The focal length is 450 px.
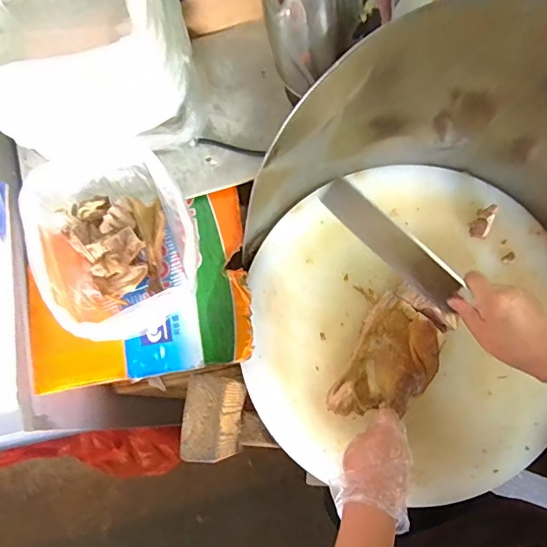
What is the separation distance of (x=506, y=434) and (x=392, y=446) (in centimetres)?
18.5

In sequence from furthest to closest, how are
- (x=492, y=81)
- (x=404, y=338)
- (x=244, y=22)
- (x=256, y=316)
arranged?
(x=244, y=22), (x=256, y=316), (x=404, y=338), (x=492, y=81)

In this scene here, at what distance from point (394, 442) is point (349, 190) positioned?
0.933ft

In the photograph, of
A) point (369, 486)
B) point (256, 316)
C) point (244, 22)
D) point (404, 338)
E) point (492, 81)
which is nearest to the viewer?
point (369, 486)

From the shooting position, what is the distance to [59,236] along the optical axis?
65.4 centimetres

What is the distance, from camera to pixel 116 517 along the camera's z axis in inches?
50.85

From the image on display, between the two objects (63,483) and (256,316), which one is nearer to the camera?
(256,316)

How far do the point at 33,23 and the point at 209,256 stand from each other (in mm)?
332

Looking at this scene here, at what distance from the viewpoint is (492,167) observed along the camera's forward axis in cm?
63.5

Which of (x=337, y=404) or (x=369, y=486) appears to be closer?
(x=369, y=486)

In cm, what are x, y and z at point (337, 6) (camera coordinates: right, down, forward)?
(7.3, -27.6, 51.6)

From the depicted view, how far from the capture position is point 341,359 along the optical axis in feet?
2.02

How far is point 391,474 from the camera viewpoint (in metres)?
0.46

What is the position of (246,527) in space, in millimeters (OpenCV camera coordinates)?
(-75, 724, 1232)

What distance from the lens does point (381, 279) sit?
0.63 m

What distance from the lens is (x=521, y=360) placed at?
15.42 inches

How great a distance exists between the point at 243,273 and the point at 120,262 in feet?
0.49

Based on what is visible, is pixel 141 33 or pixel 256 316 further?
pixel 256 316

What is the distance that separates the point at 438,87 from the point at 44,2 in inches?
18.83

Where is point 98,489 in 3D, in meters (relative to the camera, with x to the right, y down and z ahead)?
(-0.485, 0.620, 1.316)

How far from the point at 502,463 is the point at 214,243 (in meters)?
0.49

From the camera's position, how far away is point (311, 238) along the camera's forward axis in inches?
26.09

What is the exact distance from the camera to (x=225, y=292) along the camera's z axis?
63.0 cm
